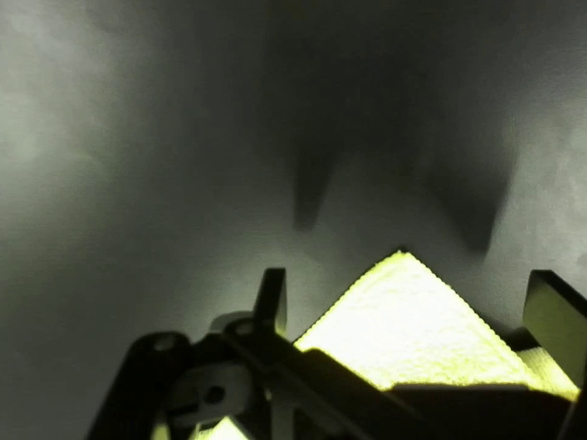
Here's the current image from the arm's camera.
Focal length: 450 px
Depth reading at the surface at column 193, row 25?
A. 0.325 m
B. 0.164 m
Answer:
B
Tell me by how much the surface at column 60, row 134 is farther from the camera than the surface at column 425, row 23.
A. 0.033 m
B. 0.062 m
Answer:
A
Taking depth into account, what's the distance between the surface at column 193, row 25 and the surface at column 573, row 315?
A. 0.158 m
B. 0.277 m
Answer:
A
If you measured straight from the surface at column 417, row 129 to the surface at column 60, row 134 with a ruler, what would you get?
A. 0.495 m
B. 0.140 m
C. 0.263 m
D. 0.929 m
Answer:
B
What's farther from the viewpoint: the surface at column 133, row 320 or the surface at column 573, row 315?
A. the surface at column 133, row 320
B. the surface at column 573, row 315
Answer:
A
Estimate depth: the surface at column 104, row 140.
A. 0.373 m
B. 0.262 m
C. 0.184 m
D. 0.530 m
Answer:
C
